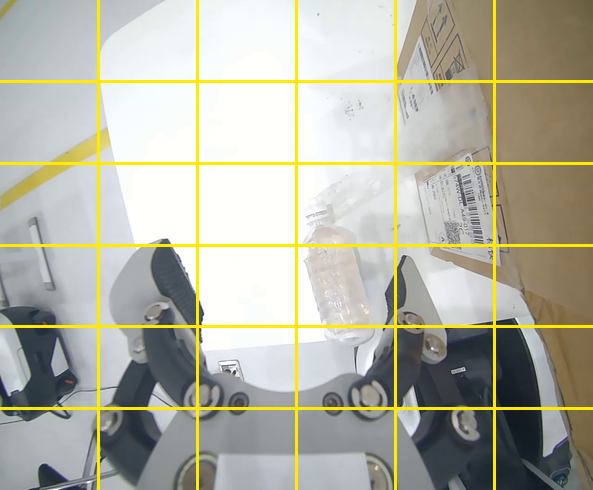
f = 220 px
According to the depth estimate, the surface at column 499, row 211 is 14 centimeters from the camera.
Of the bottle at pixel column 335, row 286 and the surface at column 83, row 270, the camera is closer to the bottle at pixel column 335, row 286.
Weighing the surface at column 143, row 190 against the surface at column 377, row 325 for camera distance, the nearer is the surface at column 377, row 325.
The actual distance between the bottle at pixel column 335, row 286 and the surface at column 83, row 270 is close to 162 centimeters.
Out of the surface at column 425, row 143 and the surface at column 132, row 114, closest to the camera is the surface at column 425, row 143.
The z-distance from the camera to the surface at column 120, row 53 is 36 centimeters.
